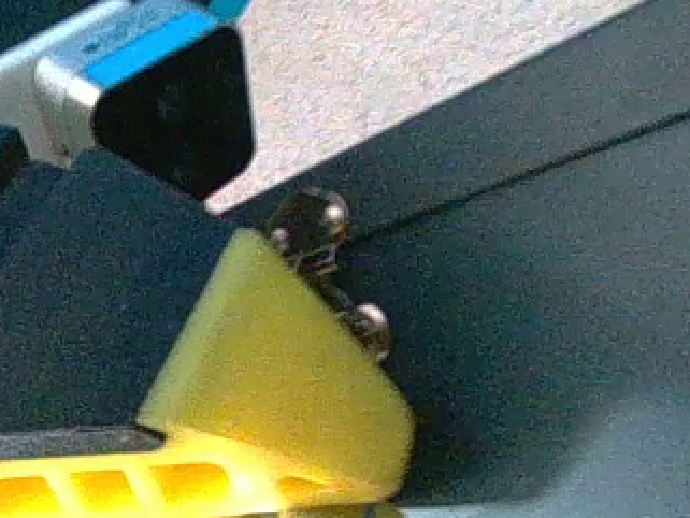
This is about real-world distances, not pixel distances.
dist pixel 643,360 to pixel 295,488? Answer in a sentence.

Measured point to point, pixel 643,360 and pixel 295,488 are 1.9 in apart.

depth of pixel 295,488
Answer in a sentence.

Relative to the camera, pixel 295,488 sits at a depth of 4.4 in.

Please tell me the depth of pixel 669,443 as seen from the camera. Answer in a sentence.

The camera depth at pixel 669,443 is 4.1 in.

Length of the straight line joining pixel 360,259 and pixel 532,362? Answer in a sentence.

Pixel 360,259 and pixel 532,362 sit about 1.2 in from each other.

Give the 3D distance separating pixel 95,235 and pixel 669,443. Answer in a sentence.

The distance separating pixel 95,235 and pixel 669,443 is roughly 3.2 in.

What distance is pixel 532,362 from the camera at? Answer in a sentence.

Pixel 532,362 is at a depth of 4.6 in.

